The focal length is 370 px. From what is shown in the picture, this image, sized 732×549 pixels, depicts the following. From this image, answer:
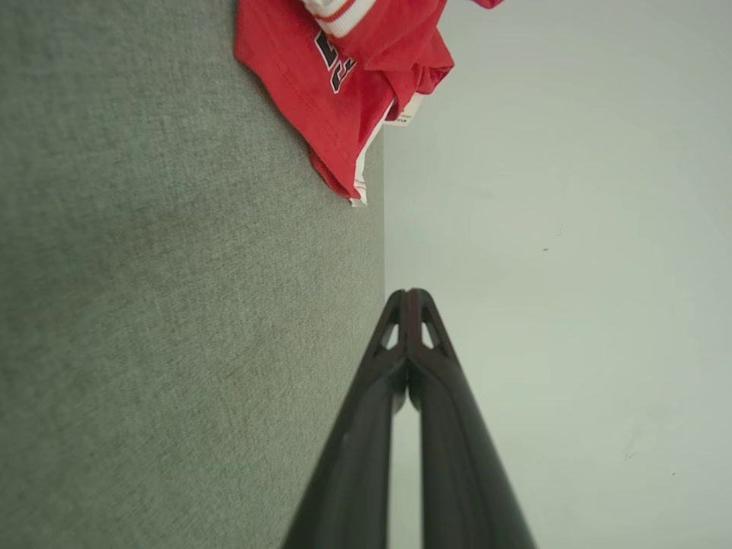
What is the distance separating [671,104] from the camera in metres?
0.420

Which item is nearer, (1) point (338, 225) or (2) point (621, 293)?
(1) point (338, 225)

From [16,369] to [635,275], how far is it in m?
0.592

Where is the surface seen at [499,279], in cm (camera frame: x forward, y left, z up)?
(52.3, -19.5, -0.7)

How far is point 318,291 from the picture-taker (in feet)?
0.848

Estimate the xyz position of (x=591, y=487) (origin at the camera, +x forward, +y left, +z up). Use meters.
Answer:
(0.539, -0.365, -0.348)

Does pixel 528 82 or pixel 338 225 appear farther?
pixel 528 82

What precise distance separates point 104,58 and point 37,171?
36 millimetres

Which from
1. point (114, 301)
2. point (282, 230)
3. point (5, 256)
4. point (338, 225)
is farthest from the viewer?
point (338, 225)

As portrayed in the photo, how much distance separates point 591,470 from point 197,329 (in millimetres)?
644

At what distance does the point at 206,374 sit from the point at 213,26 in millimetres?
133

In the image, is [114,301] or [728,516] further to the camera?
[728,516]

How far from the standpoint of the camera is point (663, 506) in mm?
517

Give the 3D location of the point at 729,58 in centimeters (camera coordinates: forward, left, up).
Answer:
(39.1, -44.0, 26.7)

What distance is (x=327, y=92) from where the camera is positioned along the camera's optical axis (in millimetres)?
203

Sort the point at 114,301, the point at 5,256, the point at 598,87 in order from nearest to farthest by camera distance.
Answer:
the point at 5,256 < the point at 114,301 < the point at 598,87

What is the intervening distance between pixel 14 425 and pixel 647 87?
617 mm

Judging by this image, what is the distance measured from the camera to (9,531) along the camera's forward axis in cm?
9.3

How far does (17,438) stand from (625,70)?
612mm

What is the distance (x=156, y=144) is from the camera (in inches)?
4.78

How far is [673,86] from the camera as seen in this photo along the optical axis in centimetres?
41.7

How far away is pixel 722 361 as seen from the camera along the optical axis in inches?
18.07

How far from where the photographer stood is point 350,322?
0.344 m
